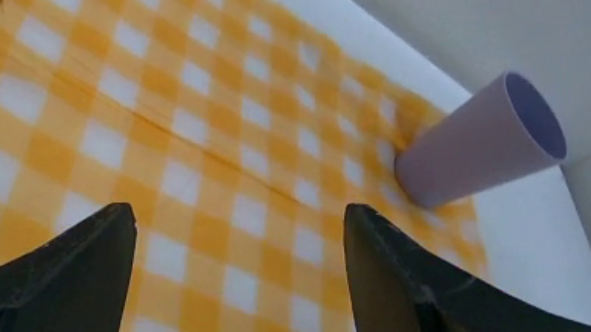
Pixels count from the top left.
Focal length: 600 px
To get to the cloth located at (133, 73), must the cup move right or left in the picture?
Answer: left
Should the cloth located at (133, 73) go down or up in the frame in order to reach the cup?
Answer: down
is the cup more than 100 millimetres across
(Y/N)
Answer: N
